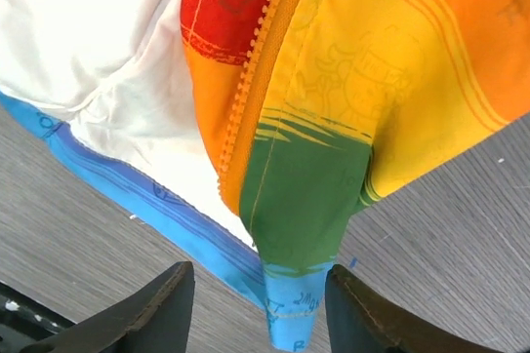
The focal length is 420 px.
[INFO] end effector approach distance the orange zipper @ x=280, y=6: 0.048 m
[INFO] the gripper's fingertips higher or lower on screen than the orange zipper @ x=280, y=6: lower
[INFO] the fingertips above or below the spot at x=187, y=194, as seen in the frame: below
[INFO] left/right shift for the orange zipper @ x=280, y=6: right by 0.008 m
